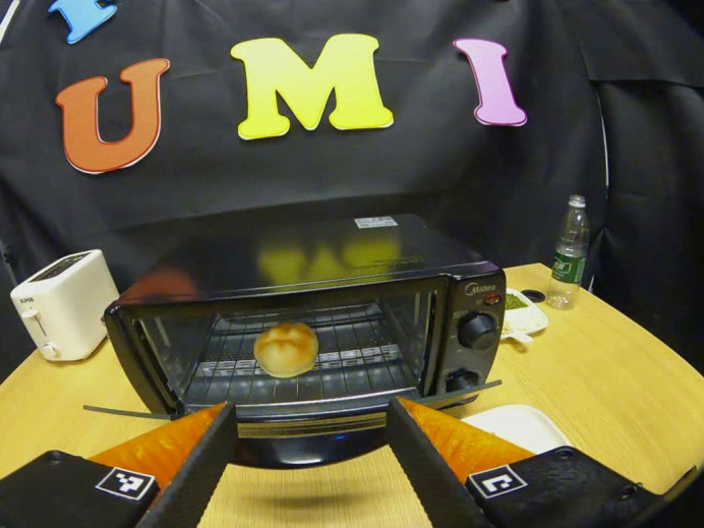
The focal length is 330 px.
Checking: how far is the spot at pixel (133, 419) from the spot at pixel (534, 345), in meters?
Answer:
0.533 meters
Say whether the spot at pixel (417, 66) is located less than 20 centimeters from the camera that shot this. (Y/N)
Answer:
N
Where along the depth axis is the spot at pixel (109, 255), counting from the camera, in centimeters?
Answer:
57.5 centimeters
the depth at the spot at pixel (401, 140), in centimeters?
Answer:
63.1 centimeters
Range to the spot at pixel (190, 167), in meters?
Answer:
0.563 meters
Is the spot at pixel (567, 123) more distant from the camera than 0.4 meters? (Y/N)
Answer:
Y
